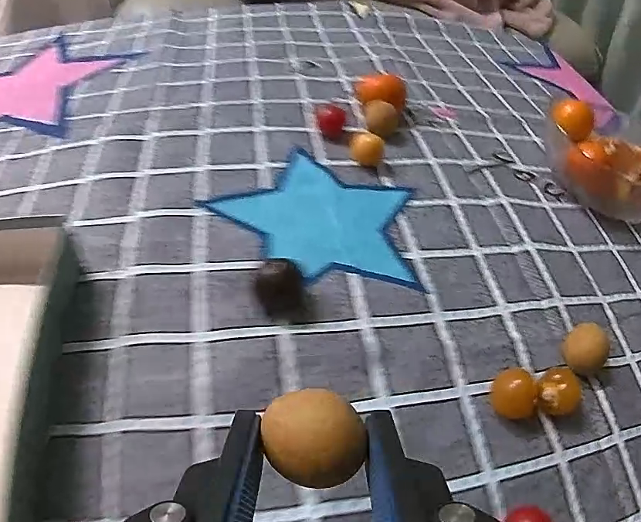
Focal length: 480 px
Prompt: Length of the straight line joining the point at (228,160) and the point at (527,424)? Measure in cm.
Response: 24 cm.

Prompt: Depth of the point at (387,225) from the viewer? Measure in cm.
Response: 28 cm.

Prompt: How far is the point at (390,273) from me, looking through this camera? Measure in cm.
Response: 25 cm.

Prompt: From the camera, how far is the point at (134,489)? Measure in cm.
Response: 16 cm.

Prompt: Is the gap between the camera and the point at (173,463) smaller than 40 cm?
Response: Yes.

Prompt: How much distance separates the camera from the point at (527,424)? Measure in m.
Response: 0.20 m.

